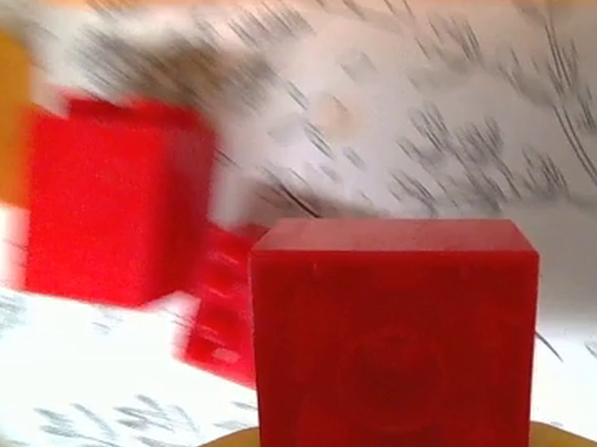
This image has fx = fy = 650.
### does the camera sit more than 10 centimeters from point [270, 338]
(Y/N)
N.

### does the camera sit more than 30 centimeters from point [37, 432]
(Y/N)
N.

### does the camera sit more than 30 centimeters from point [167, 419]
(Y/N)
N.

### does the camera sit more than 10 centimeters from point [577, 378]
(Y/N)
Y.

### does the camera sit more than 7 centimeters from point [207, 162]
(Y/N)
Y.

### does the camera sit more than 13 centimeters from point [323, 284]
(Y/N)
N.

